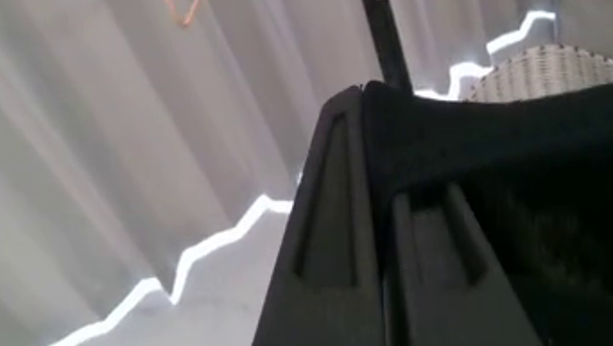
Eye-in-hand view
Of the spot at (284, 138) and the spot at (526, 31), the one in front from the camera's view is the spot at (284, 138).
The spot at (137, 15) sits 1.31 m from the camera.
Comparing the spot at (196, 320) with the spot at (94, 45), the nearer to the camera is the spot at (94, 45).
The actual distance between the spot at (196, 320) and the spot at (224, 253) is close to 0.21 m.
